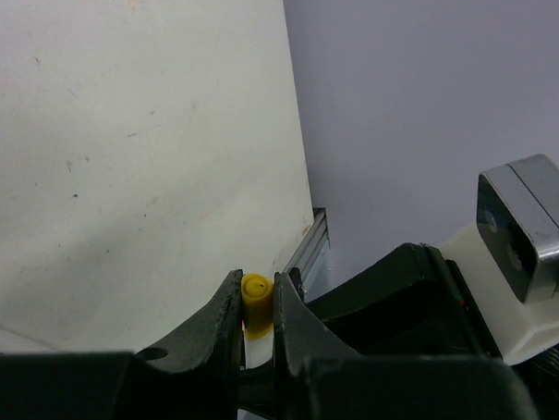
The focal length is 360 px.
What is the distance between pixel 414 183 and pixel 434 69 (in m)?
0.200

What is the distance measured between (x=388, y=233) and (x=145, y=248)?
1.789 feet

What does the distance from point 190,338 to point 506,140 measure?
660mm

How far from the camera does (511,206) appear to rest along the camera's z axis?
0.124 meters

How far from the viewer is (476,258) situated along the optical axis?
6.39 inches

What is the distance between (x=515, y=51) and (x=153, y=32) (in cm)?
52.4

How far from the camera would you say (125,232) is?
0.937ft

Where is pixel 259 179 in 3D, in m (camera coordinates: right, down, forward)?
(-0.028, -0.042, 0.503)

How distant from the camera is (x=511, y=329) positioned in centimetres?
14.3

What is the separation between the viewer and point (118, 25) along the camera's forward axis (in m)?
0.280

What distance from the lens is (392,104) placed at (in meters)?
0.631

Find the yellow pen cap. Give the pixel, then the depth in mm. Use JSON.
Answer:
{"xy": [257, 297], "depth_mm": 129}

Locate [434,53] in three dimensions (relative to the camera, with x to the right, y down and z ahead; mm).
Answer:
(251, -253, 576)

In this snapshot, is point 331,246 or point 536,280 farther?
point 331,246

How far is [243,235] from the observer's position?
1.519ft

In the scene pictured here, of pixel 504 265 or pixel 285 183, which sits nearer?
pixel 504 265

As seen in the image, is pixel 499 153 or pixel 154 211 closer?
pixel 154 211

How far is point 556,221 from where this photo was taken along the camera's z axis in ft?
0.378
